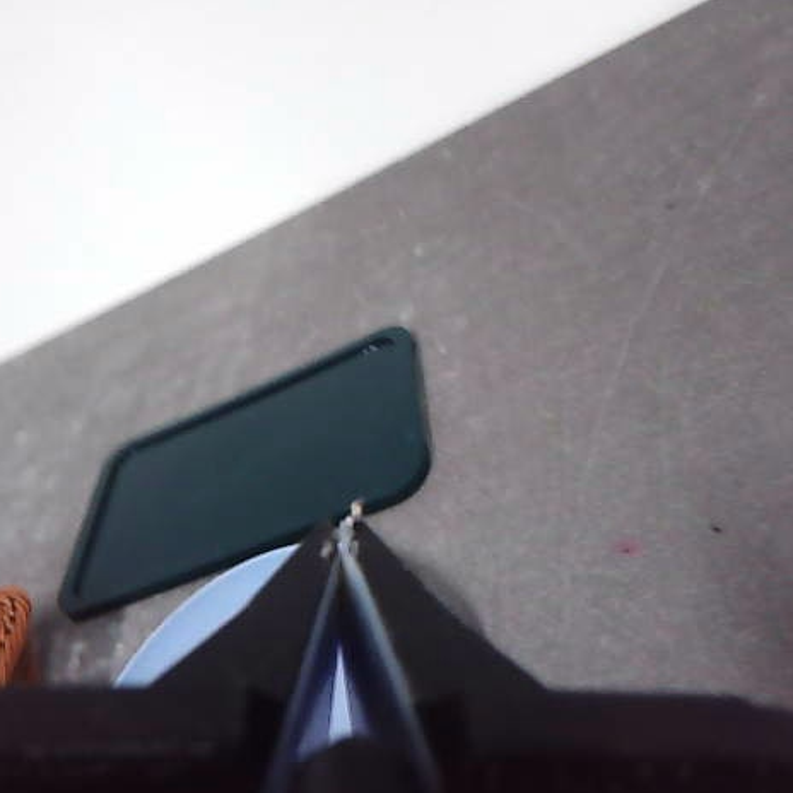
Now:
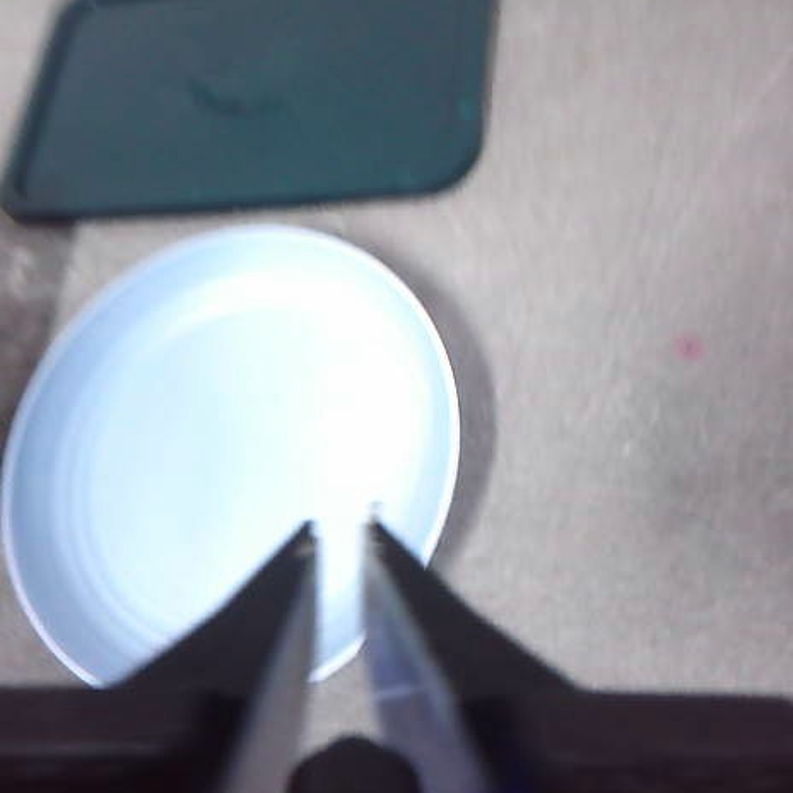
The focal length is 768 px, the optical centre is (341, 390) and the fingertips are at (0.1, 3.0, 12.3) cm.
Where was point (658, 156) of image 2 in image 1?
[559, 427]
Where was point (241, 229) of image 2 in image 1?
[253, 555]
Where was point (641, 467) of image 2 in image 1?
[620, 652]
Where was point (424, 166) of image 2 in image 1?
[388, 481]
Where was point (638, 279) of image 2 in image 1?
[571, 511]
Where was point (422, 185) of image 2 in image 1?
[392, 493]
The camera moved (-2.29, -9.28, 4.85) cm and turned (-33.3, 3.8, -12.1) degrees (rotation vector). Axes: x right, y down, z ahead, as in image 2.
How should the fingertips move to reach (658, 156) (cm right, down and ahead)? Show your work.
In image 1: (559, 427)
Lens distortion: small
Without the rotation = (559, 427) rotated by (33.3, -3.8, 12.1) degrees = (568, -6)
Disparity in y = -6 − 156 = -162 px
Pixels from centre = -6 − 390 = -396 px
Depth = (focal length × move down − pixels from centre × move ahead) ÷ disparity = (768 × (-9.28) − (-396) × 4.85) ÷ (-162) = (-7127.04 − (-1920.6)) ÷ (-162) = -5206.44 ÷ (-162) = 32.1 cm
Right of the camera = (x − centre x) × depth ÷ focal length = (658 − 341) × 32.1 ÷ 768 = 13.2 cm
Down from the camera = (y − centre y) × depth ÷ focal length = (156 − 390) × 32.1 ÷ 768 = -9.8 cm
Offset = (right, down, depth) − fingertips = (13.2, -9.8, 32.1) − (0.1, 3.0, 12.3) = (13.1, -12.8, 19.8) cm
Between the fingers? no
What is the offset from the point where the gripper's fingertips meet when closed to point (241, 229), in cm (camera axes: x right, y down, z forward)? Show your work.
In image 1: (253, 555)
Lens distortion: small
Without the rotation = (253, 555) rotated by (33.3, -3.8, 12.1) degrees = (209, 64)
Disparity in y = 64 − 229 = -165 px
Pixels from centre = 64 − 390 = -326 px
Depth = (focal length × move down − pixels from centre × move ahead) ÷ disparity = (768 × (-9.28) − (-326) × 4.85) ÷ (-165) = (-7127.04 − (-1581.1)) ÷ (-165) = -5545.94 ÷ (-165) = 33.6 cm
Right of the camera = (x − centre x) × depth ÷ focal length = (241 − 341) × 33.6 ÷ 768 = -4.4 cm
Down from the camera = (y − centre y) × depth ÷ focal length = (229 − 390) × 33.6 ÷ 768 = -7.0 cm
Offset = (right, down, depth) − fingertips = (-4.4, -7.0, 33.6) − (0.1, 3.0, 12.3) = (-4.5, -10.0, 21.3) cm
Between the fingers? no
